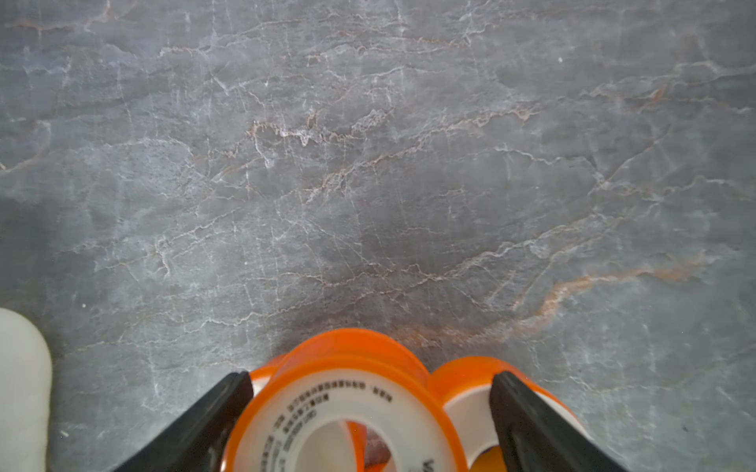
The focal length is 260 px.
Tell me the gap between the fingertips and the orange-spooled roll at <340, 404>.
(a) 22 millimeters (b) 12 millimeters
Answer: a
